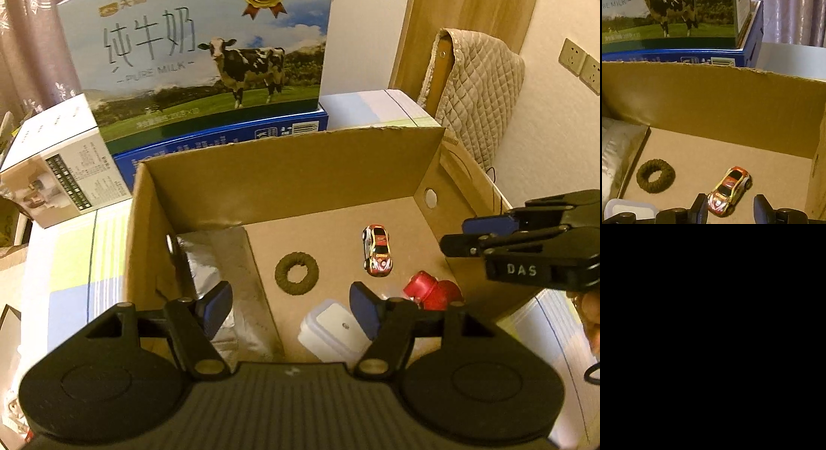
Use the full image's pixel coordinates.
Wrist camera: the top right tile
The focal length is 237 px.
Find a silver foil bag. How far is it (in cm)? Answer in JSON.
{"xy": [604, 164], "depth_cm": 28.0}
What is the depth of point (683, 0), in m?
0.263
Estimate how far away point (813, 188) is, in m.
0.240
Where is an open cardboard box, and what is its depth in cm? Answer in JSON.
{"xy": [706, 89], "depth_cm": 25.7}
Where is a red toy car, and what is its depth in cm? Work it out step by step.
Pixel: (729, 190)
Opposite edges: (712, 213), (744, 170)
Size in pixels = sqrt((744 - 712)^2 + (213 - 170)^2) = 54 px
Real size: about 6.5 cm
Distance = focal length * real size / size in pixels = 237 * 6.5 / 54 = 28.5 cm
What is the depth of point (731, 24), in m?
0.281
